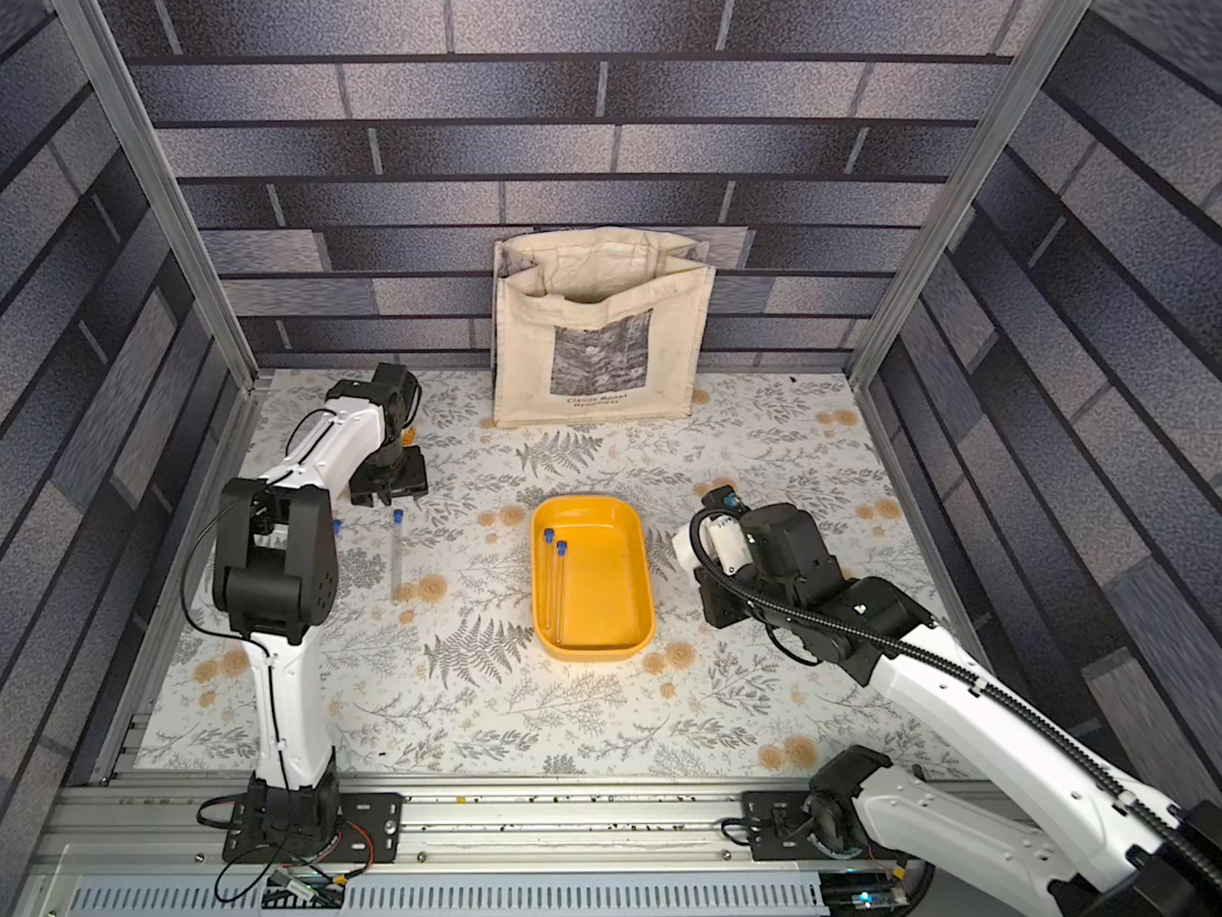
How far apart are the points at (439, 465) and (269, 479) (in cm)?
53.4
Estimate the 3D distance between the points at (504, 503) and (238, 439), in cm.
50.9
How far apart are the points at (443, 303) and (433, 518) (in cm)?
39.5
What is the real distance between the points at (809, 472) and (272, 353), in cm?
101.5
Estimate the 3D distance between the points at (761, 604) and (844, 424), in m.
0.726
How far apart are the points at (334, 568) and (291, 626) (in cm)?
6.1
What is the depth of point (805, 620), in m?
0.538
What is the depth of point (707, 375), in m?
1.247
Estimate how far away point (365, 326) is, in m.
1.200
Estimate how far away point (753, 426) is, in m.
1.155
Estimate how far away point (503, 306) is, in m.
0.975
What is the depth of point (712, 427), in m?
1.153
